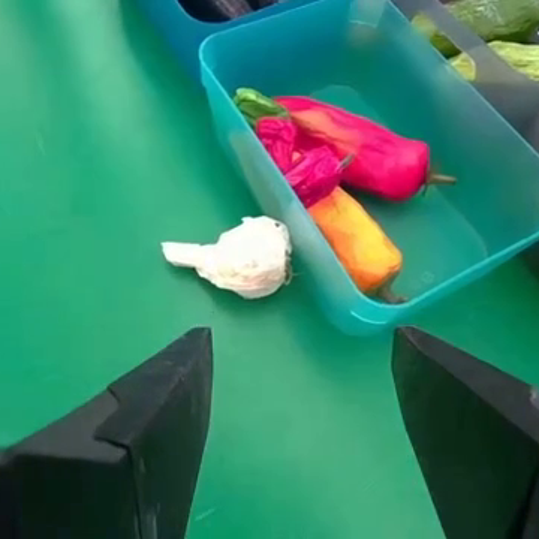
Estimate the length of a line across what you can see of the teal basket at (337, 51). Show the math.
Actual span ≈ 13.2 cm
Edges: (261, 206), (468, 84)
Span in pixels = sqrt((468 - 261)^2 + (206 - 84)^2) = 240 px
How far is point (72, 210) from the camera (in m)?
0.294
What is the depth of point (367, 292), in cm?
25.7
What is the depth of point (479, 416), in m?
0.074
